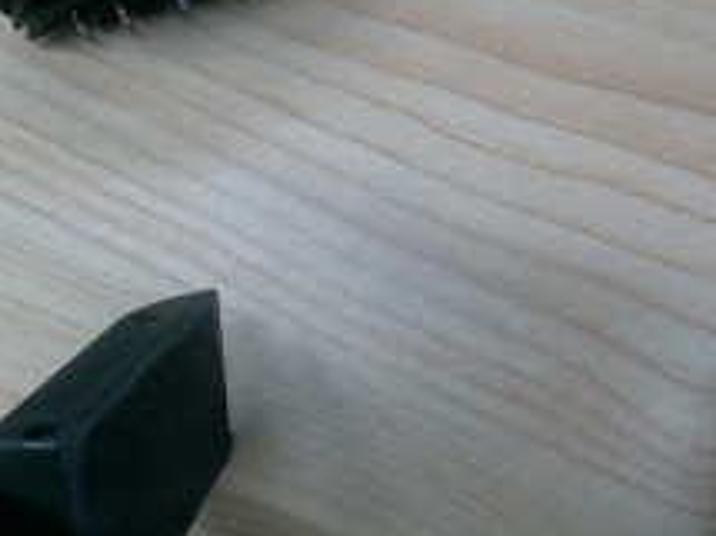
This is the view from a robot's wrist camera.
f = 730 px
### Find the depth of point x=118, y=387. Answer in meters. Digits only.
0.07

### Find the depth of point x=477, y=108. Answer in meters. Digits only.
0.13

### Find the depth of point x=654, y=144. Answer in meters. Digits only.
0.12

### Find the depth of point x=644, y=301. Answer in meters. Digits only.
0.11

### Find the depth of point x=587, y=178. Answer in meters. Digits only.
0.12

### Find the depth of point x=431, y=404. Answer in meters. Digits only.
0.10

